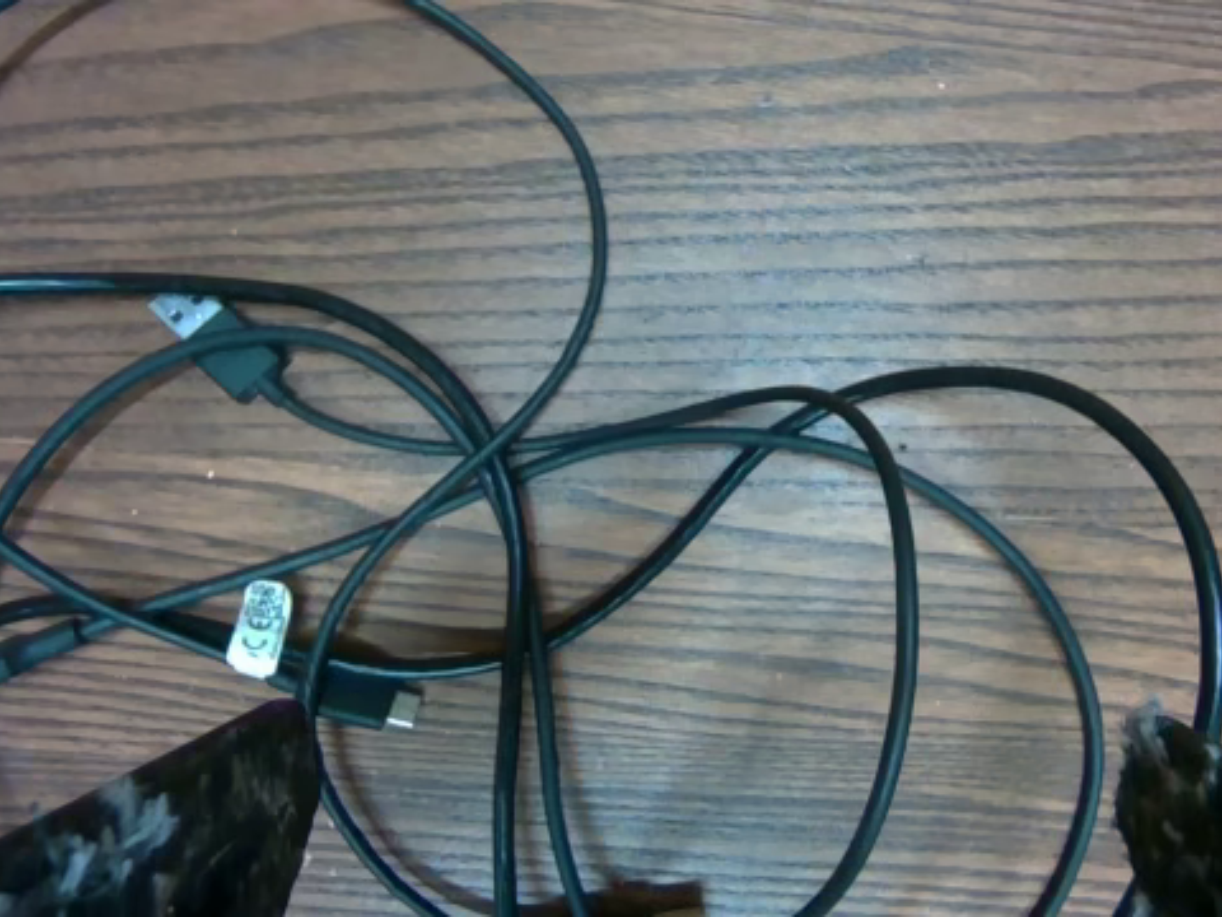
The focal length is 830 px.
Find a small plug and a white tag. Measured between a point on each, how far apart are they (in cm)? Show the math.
Small plug: pixel (357, 694), depth ~ 19.3 cm
White tag: pixel (260, 625), depth ~ 18.4 cm
Gap in the image plane ~ 2.5 cm
Depth gap = 19.3 - 18.4 = 0.9 cm
Distance = sqrt(gap in the image plane**2 + depth gap**2) = sqrt(2.5**2 + 0.9**2) = 2.7 cm
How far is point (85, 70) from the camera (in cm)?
19.6
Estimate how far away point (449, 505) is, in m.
0.20
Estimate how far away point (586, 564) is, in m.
0.20
